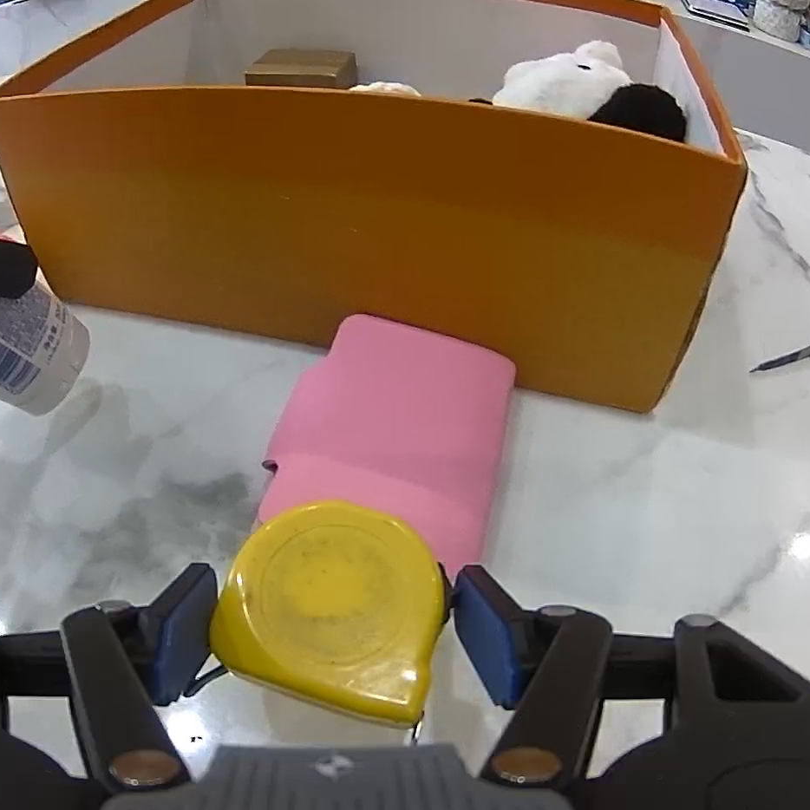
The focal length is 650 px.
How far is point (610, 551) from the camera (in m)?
0.206
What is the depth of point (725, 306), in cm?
28.1
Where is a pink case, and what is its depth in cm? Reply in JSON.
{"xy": [393, 431], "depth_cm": 21.8}
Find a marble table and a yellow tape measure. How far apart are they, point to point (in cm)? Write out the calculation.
Marble table: at (740, 535), depth ≈ 20.4 cm
Yellow tape measure: at (332, 604), depth ≈ 12.4 cm
Difference in the image plane ≈ 14.9 cm
Depth difference = 20.4 - 12.4 = 8.0 cm
Total distance = sqrt(difference in the image plane^2 + depth difference^2) = sqrt(14.9^2 + 8.0^2) = 16.9 cm
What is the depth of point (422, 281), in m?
0.227
